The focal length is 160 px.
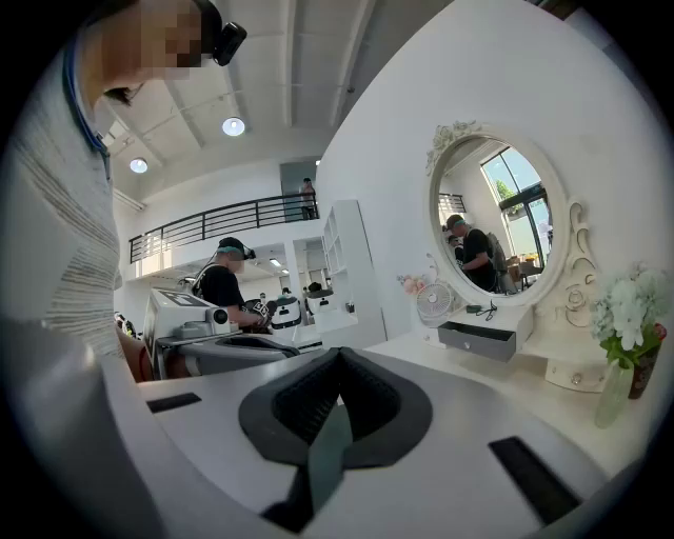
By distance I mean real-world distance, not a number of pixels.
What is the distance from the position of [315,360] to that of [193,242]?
5211mm

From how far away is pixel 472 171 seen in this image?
0.440m

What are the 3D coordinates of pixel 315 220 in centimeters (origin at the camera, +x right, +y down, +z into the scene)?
(-62.6, -128.9, 388.4)

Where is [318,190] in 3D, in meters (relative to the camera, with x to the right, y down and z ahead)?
(-0.506, -1.912, 3.466)

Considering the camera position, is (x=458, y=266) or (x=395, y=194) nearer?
(x=458, y=266)

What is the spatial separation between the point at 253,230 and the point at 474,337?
437.9 cm

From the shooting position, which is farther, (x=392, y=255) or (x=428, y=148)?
(x=392, y=255)

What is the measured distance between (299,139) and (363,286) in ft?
16.488

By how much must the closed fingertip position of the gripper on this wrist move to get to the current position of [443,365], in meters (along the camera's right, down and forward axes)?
(0.373, 0.281, 0.347)

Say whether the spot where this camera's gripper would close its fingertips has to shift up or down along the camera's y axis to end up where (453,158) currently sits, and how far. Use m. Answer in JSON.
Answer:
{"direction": "up", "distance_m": 0.513}

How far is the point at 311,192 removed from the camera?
3917 mm

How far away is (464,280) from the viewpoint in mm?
560

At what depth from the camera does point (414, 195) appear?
2.454 ft

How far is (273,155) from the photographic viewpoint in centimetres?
381.2

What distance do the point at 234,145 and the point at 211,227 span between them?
104.93 inches

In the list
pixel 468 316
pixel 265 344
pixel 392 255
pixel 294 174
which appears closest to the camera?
pixel 265 344

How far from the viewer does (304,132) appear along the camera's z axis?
154.04 inches

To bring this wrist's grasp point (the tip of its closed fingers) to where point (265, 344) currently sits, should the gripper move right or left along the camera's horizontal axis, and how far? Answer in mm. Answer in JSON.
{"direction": "left", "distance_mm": 64}

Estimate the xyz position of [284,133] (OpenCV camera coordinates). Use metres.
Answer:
(-1.690, -4.235, 3.805)

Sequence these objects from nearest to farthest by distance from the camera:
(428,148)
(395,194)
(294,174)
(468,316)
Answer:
(468,316) < (428,148) < (395,194) < (294,174)

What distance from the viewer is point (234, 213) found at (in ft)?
11.815

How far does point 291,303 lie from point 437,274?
2.488 meters

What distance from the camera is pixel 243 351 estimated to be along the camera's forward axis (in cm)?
10.7

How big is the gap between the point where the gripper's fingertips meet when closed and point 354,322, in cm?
136.8

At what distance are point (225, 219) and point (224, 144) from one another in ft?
8.511

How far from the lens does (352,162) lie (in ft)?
4.739
